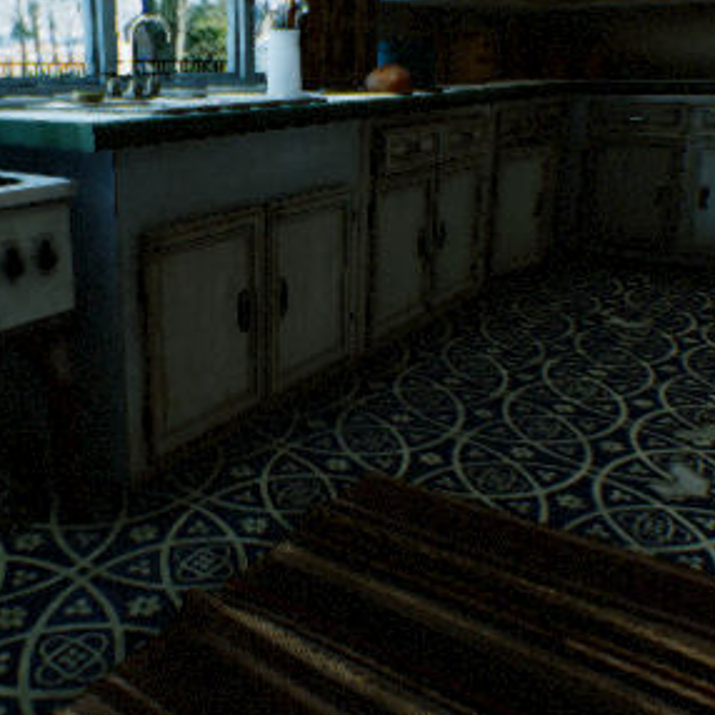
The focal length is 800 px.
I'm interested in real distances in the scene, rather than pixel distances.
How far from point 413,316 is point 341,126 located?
110cm

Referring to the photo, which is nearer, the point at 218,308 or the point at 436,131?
the point at 218,308

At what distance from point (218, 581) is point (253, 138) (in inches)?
52.4

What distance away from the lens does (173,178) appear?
220cm

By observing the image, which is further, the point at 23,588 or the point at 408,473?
the point at 408,473

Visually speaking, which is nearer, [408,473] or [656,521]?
[656,521]

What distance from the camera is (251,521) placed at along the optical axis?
2.32 metres

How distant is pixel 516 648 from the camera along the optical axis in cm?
189

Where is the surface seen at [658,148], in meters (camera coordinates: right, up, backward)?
(1.76, 1.29, -5.06)

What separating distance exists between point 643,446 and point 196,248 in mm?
1650

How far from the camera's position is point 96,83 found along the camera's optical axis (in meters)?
2.88

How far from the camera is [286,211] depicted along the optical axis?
2691 millimetres

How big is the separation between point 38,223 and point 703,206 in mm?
4260

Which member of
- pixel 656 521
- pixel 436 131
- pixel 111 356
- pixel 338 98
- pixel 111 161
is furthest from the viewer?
pixel 436 131

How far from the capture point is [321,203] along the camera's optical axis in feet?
9.43

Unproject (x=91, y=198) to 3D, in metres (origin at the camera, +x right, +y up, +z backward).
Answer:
(-0.74, 0.44, -2.07)

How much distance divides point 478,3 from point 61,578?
3923 mm

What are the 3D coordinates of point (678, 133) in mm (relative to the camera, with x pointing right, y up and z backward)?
(1840, 1351, -4968)

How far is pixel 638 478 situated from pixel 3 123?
218 centimetres

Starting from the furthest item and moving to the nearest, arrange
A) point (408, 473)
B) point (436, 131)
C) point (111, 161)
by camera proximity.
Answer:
point (436, 131) → point (408, 473) → point (111, 161)

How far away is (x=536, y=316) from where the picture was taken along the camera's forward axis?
4.26 metres

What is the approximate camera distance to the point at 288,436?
2.84 m

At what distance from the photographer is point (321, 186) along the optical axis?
2887 millimetres
